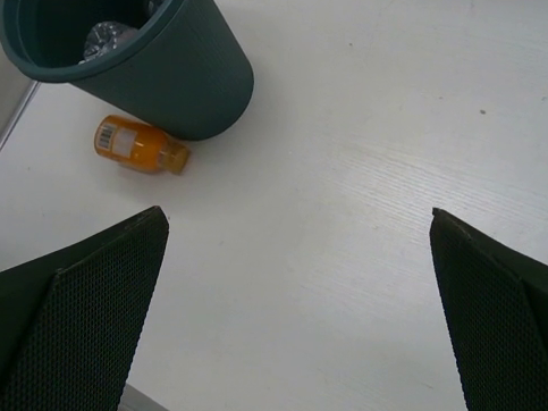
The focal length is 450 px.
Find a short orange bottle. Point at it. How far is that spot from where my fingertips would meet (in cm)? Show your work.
Where the fingertips would meet: at (296, 216), depth ≈ 14.9 cm
Short orange bottle: at (140, 145), depth ≈ 59.9 cm
Forward = object depth − fingertip depth = 59.9 − 14.9 = 45.0 cm
Right of the fingertips ≈ -23.1 cm
Down from the fingertips ≈ -4.5 cm
Straight-line distance = √(forward² + right² + down²) = √(45.0² + (-23.1)² + (-4.5)²) = 50.8 cm
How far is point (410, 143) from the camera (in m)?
0.565
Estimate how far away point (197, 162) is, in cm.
63.6
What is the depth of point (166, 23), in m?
0.418
